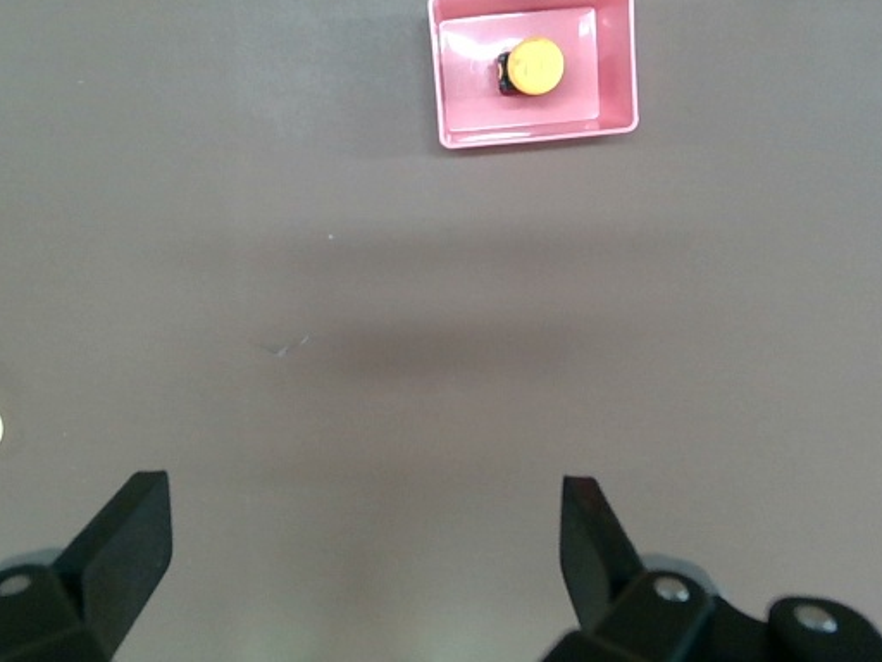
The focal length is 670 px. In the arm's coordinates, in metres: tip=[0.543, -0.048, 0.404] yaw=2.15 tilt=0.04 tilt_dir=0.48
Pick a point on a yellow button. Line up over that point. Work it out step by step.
Yellow button: pixel (536, 62)
Where the gripper would land: (400, 244)
Gap right in the picture ≈ 0.097 m
Gap up in the picture ≈ 0.140 m
Picture right, in the arm's axes = (cos(yaw), sin(yaw)) = (cos(2.15), sin(2.15)) = (-0.547, 0.837)
Picture up, in the arm's axes = (-sin(yaw), cos(yaw)) = (-0.837, -0.547)
Move = gap right × picture right + gap up × picture up = 0.097 × (-0.547, 0.837) + 0.140 × (-0.837, -0.547) = (-0.170, 0.005) m
Goal = tip + move = (0.543, -0.048) + (-0.170, 0.005) = (0.373, -0.043) m
Length of the move = √((-0.170)² + 0.005²) = 0.170 m
Lined up before the move (within 0.02 m)? 0.170 ≥ 0.02, so no
